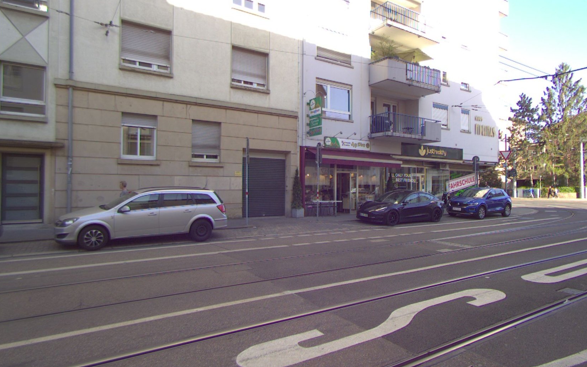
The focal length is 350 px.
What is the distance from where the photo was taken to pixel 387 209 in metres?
14.5

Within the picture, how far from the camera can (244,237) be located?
10.5 metres

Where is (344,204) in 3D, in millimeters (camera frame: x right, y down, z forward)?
(2876, 1130, 19576)

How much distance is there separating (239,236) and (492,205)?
46.1ft

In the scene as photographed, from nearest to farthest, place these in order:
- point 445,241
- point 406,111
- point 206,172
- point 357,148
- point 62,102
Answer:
point 445,241 → point 62,102 → point 206,172 → point 357,148 → point 406,111

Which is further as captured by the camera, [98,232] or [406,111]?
[406,111]

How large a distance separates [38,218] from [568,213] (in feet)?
76.4

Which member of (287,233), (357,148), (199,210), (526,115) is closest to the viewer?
(199,210)

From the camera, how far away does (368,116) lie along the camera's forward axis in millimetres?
21341

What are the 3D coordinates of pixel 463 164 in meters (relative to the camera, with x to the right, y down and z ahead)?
(12.97, -1.42, 26.08)

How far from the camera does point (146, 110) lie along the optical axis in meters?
13.3

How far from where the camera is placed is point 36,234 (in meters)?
10.3

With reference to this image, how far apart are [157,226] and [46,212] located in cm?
475

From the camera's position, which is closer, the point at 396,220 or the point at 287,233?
the point at 287,233

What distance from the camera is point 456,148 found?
75.5ft

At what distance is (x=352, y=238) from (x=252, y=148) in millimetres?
7668

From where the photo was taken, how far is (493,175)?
59526 mm

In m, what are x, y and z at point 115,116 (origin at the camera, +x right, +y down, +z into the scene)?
(-6.32, -2.28, 12.82)

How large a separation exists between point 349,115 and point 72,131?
40.2 ft

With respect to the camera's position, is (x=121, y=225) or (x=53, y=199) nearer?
(x=121, y=225)

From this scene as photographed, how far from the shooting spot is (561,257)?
22.8ft

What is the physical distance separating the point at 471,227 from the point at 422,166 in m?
11.4

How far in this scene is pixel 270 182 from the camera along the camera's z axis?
16.4 m
